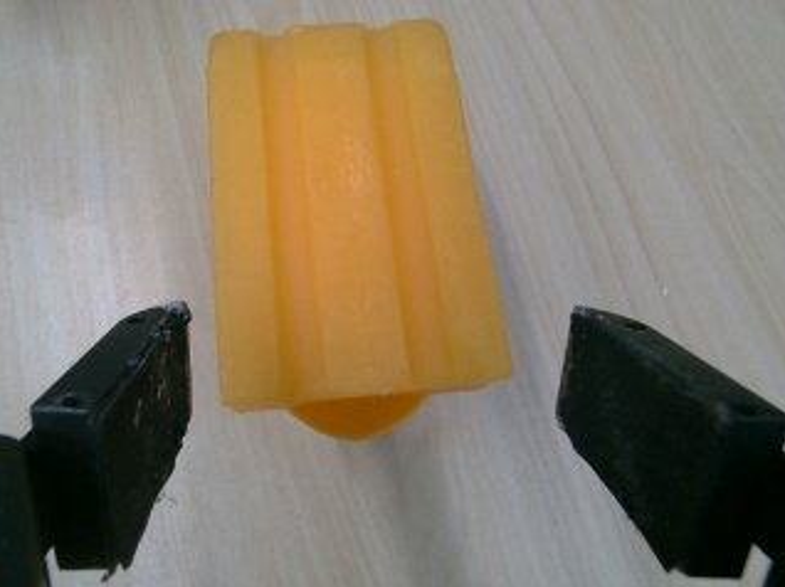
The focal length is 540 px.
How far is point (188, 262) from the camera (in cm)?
22.4
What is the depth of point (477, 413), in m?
0.210
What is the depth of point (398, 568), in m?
0.195
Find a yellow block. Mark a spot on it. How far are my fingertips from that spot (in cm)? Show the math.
Where the fingertips would meet: pixel (364, 336), depth: about 11.2 cm
Yellow block: pixel (356, 299), depth: about 13.1 cm
Ahead = object depth - fingertip depth = 13.1 - 11.2 = 1.9 cm
Right of the fingertips: about 0.0 cm
Down from the fingertips: about -0.8 cm
Straight-line distance = sqrt(ahead^2 + right^2 + down^2) = sqrt(1.9^2 + 0.0^2 + (-0.8)^2) = 2.1 cm
